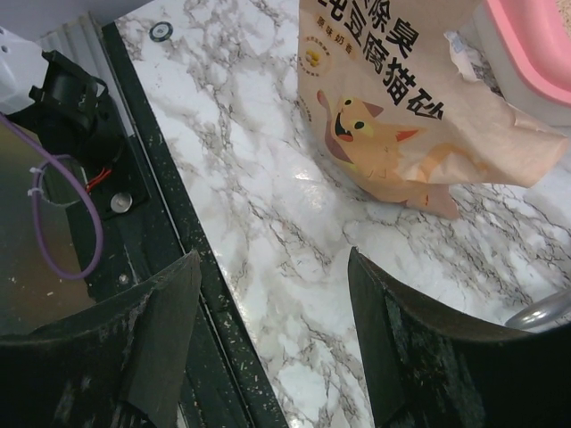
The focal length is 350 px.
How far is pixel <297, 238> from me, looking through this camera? That's 411 mm.
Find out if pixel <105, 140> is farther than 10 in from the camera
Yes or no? Yes.
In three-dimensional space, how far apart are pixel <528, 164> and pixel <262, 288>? 278 mm
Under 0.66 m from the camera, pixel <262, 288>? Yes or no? Yes.
